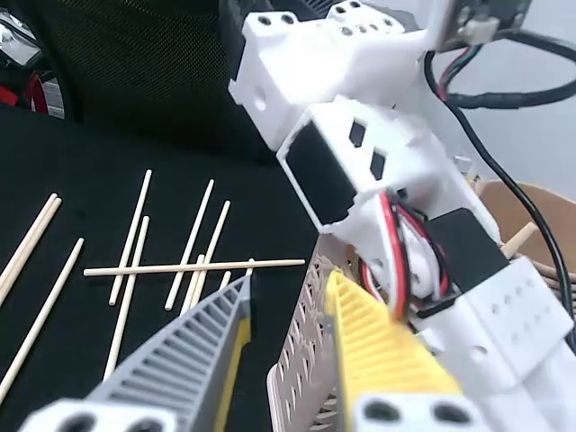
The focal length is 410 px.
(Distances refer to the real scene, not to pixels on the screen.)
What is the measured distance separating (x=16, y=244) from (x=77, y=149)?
15.7 cm

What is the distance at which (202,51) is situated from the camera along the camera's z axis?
0.502 meters

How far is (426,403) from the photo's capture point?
2.95 inches

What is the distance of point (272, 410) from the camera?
0.281 m

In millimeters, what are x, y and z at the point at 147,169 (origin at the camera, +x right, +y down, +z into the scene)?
(-150, -47, 471)

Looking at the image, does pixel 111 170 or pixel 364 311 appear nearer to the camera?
pixel 364 311

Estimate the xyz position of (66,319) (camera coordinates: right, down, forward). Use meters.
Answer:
(-0.158, 0.081, 0.307)

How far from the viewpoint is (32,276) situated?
33.0 centimetres

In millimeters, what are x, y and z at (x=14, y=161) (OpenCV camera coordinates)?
(-278, -52, 435)

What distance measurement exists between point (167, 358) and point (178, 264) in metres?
0.289

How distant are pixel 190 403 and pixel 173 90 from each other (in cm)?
52.0

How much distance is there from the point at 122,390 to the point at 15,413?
0.230 metres

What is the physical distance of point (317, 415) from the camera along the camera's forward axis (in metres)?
0.221

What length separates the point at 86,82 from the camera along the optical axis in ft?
1.865

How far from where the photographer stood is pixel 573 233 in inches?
14.98

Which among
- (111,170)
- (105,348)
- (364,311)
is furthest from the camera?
(111,170)

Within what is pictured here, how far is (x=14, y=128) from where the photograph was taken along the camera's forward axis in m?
0.479

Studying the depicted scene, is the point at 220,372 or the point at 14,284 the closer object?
the point at 220,372

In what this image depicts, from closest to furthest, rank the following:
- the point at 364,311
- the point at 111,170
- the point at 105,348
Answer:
1. the point at 364,311
2. the point at 105,348
3. the point at 111,170

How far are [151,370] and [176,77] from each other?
50.0cm

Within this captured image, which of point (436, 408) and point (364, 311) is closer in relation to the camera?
point (436, 408)

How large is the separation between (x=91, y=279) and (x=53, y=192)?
0.411 feet

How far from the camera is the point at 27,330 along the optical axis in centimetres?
29.4
